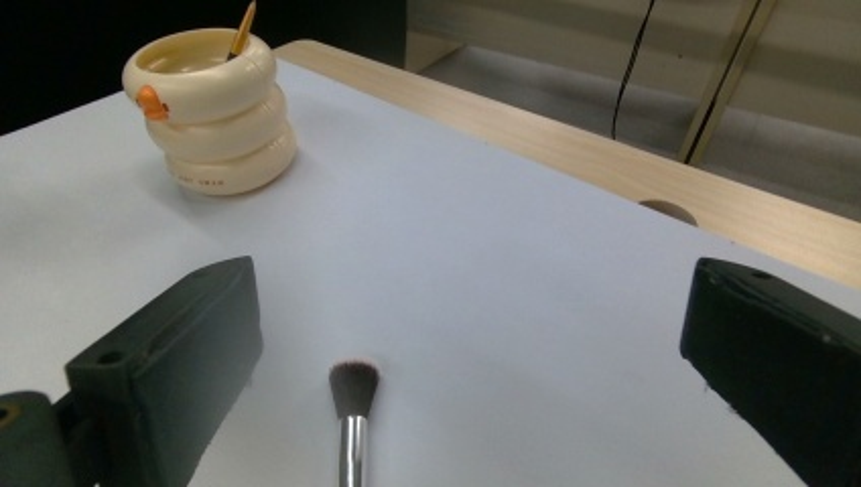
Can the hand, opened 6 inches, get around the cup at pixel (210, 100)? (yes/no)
Yes
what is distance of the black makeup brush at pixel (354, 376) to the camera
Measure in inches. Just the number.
8.6
